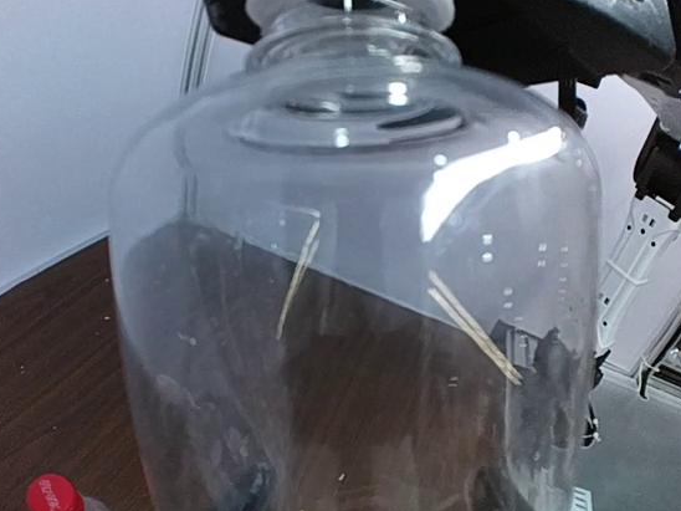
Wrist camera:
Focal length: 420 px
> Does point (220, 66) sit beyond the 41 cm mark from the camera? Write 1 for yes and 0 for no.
1
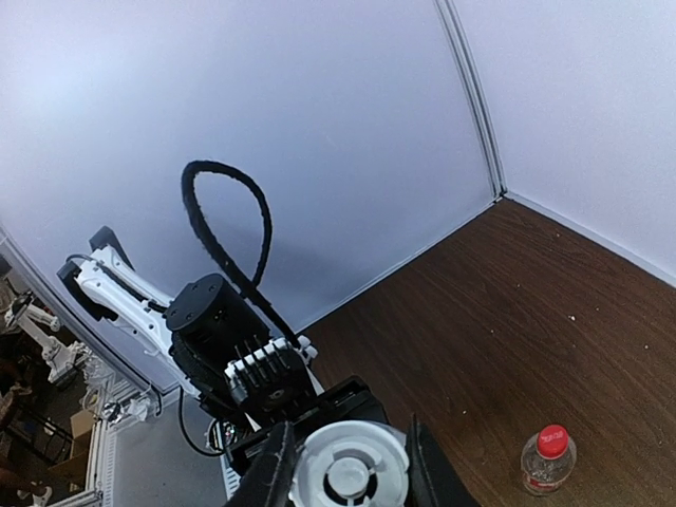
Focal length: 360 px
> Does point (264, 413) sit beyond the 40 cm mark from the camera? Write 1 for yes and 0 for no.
0
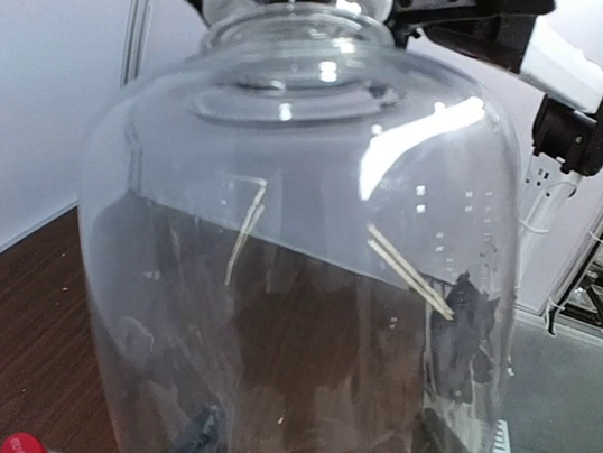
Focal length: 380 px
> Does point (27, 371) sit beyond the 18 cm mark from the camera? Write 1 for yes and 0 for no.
1
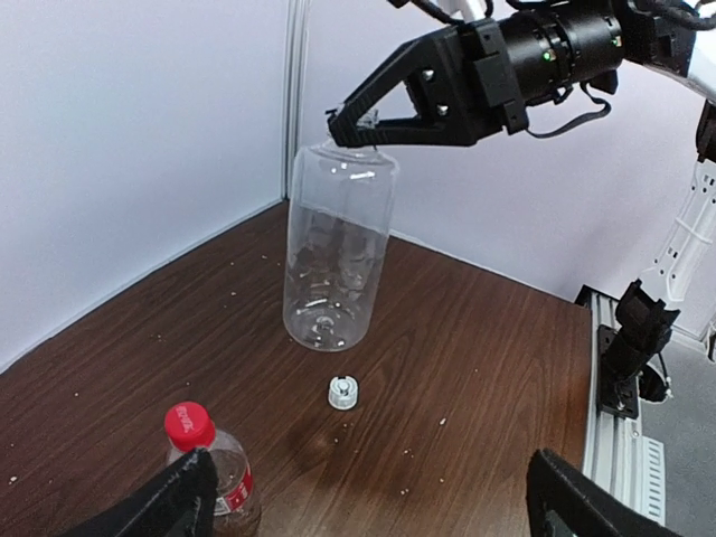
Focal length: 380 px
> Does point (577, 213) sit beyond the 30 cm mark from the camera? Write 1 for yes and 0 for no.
1
